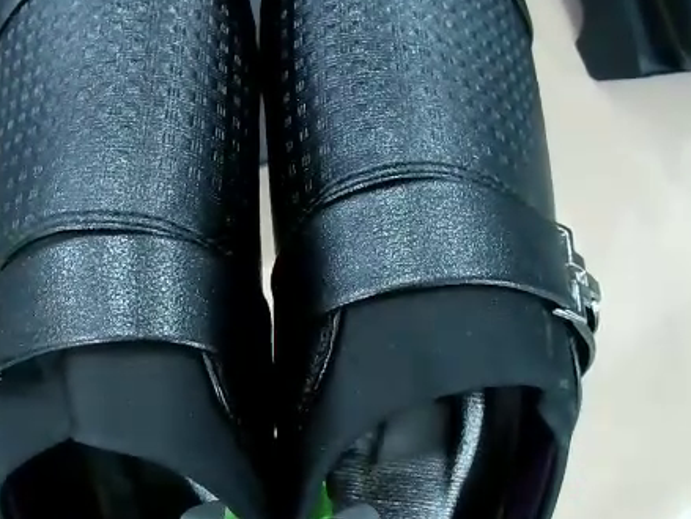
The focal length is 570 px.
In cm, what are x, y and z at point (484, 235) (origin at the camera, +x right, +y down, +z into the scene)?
(2.6, -0.5, 10.5)

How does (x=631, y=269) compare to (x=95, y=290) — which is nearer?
(x=95, y=290)

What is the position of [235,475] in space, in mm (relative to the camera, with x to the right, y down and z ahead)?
(-19, 38, 94)

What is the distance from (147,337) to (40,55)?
6.8 centimetres

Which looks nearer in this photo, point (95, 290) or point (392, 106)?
point (95, 290)

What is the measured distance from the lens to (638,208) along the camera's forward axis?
471 mm

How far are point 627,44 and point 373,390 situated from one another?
446 millimetres

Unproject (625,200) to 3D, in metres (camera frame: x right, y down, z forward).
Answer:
(0.250, -0.056, 0.467)

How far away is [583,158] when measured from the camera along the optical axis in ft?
1.507

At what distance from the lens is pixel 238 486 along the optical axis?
0.095 m

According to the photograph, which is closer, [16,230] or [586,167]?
[16,230]

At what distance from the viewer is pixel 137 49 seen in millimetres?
109

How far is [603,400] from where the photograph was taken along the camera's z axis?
0.443 m

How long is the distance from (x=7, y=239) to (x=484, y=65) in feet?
0.356

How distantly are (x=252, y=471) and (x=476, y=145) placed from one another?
78 millimetres

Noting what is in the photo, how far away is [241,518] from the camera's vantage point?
0.094 meters

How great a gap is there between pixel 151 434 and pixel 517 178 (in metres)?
0.089

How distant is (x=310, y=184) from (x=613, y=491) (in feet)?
1.507

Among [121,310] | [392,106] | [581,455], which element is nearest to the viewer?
[121,310]

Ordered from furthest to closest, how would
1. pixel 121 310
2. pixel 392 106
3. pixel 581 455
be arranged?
pixel 581 455 → pixel 392 106 → pixel 121 310

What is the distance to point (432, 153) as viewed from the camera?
0.366 ft

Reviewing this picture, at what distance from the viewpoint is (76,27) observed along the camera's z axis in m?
0.107

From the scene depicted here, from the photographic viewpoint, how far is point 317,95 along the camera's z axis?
0.120m
